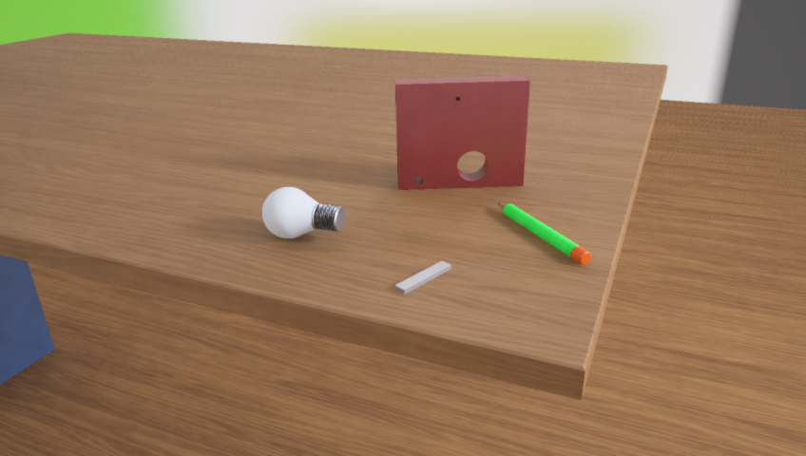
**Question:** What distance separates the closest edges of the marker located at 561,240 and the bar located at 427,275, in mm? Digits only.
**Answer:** 106

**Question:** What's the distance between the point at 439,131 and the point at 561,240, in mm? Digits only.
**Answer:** 207

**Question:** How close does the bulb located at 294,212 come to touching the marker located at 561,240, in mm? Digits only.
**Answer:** 173

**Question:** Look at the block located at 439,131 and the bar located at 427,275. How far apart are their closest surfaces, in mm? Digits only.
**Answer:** 188

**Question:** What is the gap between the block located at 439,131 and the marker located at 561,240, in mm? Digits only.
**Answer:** 64

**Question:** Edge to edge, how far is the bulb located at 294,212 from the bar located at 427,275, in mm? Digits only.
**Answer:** 100

